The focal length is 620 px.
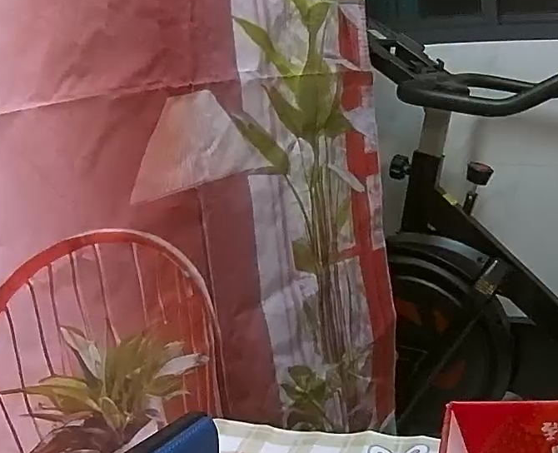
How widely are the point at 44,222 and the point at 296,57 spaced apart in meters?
0.53

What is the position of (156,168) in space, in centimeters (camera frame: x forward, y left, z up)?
(75.8, 15.2, 7.1)

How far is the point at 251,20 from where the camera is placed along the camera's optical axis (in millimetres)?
889

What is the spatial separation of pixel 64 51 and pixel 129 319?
0.32 m

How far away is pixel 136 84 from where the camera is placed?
71.8 cm

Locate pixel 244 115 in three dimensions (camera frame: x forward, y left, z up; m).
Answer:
(0.890, 0.053, 0.159)

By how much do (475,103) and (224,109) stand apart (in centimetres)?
41.9

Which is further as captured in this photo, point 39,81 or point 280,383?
point 280,383

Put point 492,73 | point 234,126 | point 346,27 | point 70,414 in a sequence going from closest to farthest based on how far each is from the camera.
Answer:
point 70,414 < point 234,126 < point 346,27 < point 492,73

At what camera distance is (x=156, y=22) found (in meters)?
0.74

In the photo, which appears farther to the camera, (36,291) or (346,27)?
(346,27)

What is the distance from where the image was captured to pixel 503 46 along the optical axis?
55.45 inches

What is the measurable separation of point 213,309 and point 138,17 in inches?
15.77

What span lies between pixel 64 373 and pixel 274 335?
40.4cm

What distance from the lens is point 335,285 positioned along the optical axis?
1111mm

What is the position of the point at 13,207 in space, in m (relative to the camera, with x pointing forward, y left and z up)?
(0.591, 0.271, 0.022)

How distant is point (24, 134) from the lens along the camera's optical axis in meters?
0.60

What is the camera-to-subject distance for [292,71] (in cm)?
97.9

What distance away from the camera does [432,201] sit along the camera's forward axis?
1298mm

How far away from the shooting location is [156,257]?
764 mm

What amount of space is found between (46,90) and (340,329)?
0.71 metres

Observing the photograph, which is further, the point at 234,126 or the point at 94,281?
the point at 234,126

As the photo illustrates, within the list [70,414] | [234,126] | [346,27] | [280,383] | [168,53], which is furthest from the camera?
[346,27]
